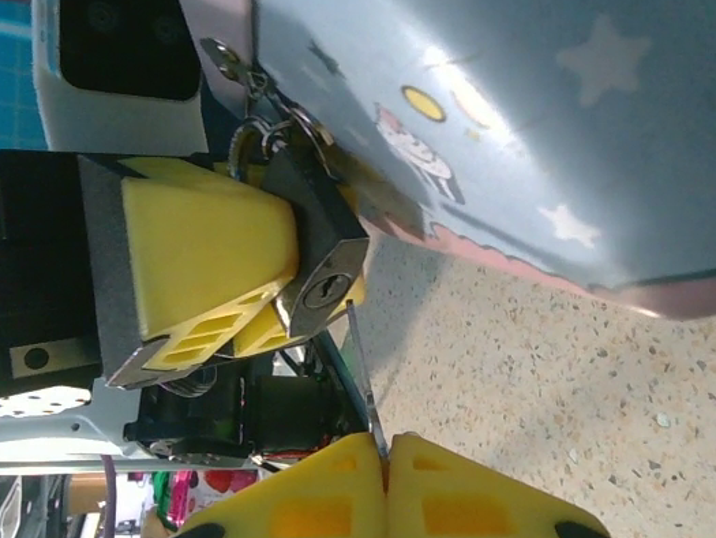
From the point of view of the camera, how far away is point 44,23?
150 mm

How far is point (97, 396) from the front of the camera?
38.1 centimetres

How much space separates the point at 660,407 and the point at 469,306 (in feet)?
0.388

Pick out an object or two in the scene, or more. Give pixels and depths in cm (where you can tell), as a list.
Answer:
- key (367, 385)
- pale blue cartoon tin (528, 97): 4.4 cm
- padlock (317, 254): 10.5 cm

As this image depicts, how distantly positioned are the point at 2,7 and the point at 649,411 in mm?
716

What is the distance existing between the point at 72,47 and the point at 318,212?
0.100 meters

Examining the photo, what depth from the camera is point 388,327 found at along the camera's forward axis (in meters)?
0.363

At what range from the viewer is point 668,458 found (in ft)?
0.479

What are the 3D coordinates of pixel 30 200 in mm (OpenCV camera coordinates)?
(-87, -18, 145)

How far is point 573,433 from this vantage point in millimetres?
183

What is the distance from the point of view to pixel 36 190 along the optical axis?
145 mm

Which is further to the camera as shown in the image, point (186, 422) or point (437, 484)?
point (186, 422)

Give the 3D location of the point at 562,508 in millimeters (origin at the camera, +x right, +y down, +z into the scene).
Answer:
(25, 30, 65)

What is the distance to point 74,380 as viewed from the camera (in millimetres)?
161

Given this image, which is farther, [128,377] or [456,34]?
[128,377]

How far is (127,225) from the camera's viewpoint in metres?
0.112

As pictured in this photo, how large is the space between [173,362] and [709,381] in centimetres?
13.9

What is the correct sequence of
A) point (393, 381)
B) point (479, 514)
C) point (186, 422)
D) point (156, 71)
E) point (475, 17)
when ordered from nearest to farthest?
point (475, 17) < point (479, 514) < point (156, 71) < point (393, 381) < point (186, 422)
